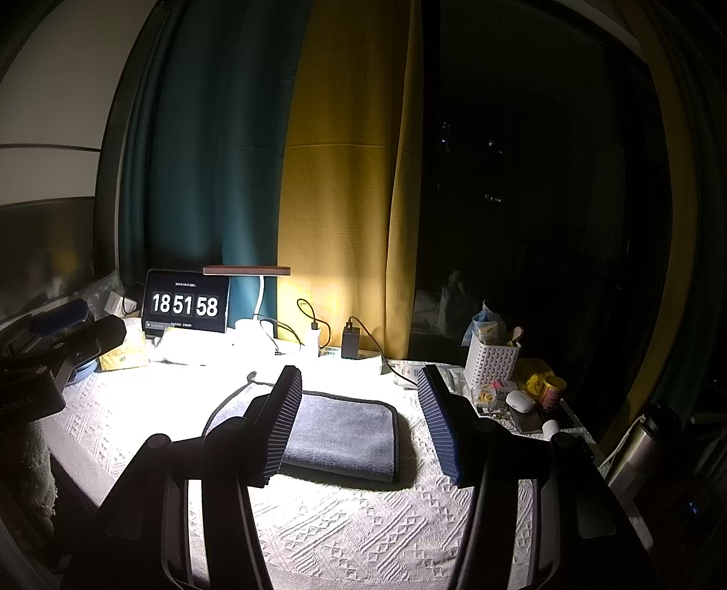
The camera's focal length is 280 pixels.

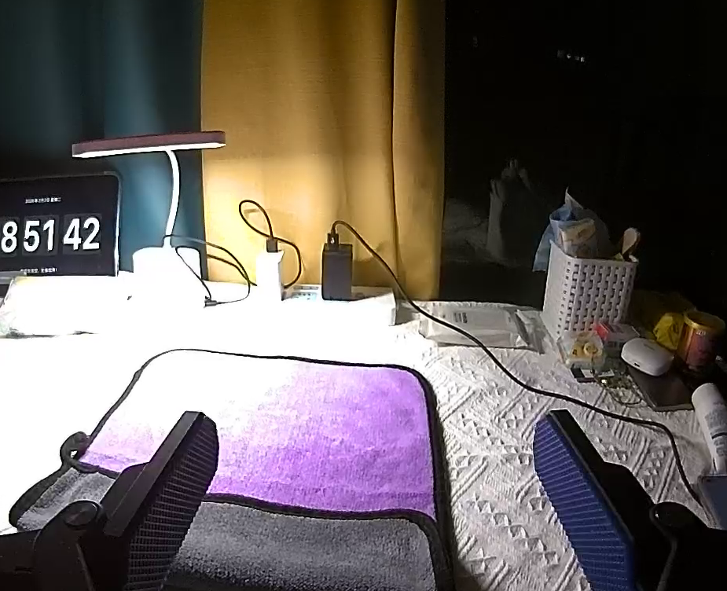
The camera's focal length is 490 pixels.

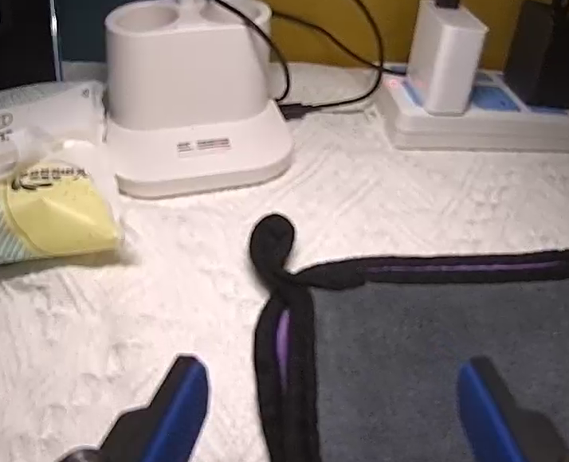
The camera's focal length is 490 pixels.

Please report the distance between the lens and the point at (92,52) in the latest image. approx. 29.6 cm
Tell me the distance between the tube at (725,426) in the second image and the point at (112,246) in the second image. approx. 77.4 cm
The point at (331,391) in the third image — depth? approx. 15.7 cm
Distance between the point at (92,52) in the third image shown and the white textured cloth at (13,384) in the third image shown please approx. 22.6 cm
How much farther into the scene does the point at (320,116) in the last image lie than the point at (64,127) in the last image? approx. 8.1 cm
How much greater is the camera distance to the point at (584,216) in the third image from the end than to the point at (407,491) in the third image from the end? approx. 28.0 cm
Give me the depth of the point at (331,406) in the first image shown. approx. 48.1 cm
